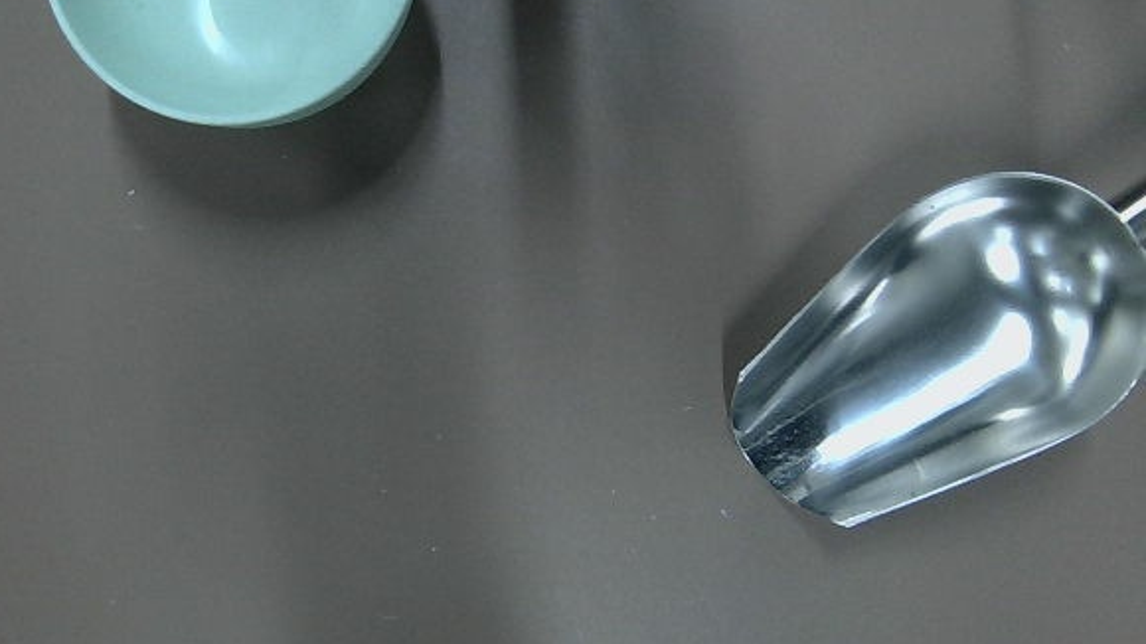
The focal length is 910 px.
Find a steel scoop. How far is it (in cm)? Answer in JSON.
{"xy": [977, 336], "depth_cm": 32.3}
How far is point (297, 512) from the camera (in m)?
0.36
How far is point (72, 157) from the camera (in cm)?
36.8
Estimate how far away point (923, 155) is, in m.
0.35
